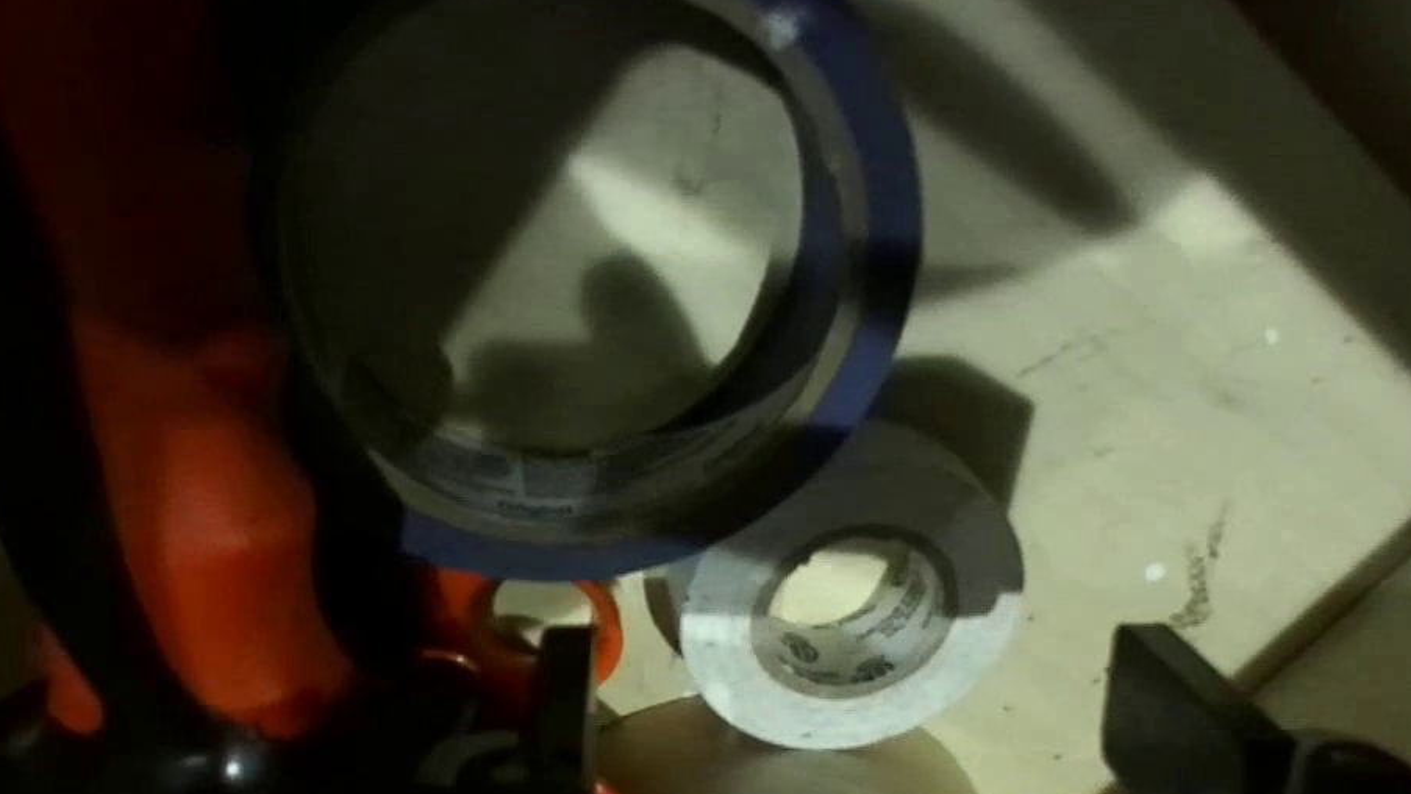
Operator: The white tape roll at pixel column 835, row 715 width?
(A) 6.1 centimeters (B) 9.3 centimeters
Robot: (A)
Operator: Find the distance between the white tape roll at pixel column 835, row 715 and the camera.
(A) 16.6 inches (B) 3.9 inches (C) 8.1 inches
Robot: (C)
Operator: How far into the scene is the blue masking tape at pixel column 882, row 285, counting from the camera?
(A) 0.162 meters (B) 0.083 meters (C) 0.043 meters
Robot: (A)
